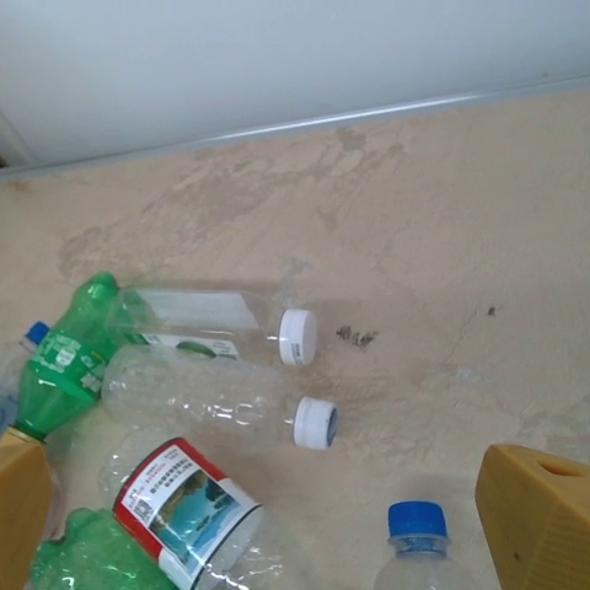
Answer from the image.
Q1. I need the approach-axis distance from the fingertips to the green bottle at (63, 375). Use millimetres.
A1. Close to 231 millimetres.

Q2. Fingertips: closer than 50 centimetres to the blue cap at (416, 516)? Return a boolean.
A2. true

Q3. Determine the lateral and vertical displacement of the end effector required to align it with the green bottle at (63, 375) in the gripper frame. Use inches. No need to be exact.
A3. Go 6 inches left and 6 inches down.

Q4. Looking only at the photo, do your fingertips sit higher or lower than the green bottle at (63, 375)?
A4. The fingertips are lower in the photo.

